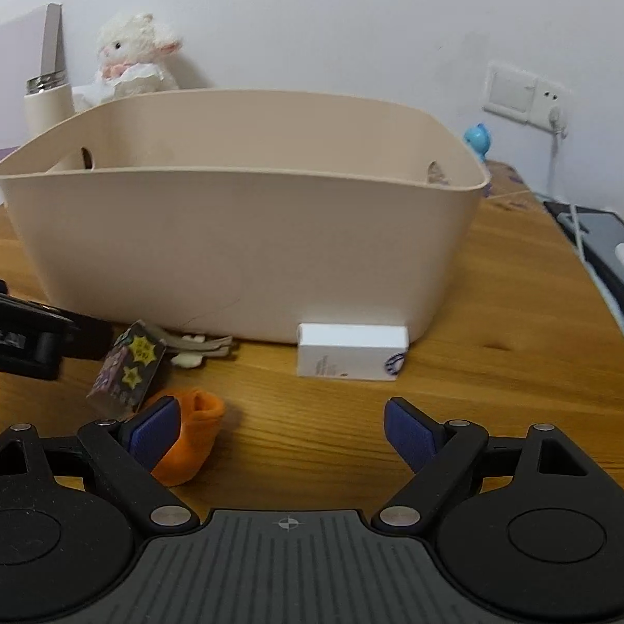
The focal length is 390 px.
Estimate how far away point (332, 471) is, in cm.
18.0
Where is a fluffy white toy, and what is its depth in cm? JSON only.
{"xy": [132, 45], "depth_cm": 45.0}
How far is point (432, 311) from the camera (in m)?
0.213
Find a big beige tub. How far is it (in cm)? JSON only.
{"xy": [242, 214], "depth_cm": 16.6}
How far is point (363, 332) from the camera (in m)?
0.207
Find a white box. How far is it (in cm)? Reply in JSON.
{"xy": [332, 350], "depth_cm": 20.5}
